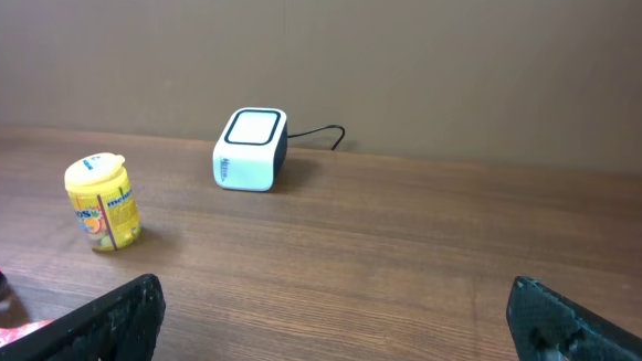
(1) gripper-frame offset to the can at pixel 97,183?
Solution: Go 9.6 inches to the left, 4.0 inches down and 9.7 inches forward.
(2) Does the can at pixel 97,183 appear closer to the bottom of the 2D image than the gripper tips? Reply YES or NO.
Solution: NO.
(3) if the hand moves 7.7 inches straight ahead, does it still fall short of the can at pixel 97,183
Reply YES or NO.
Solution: YES
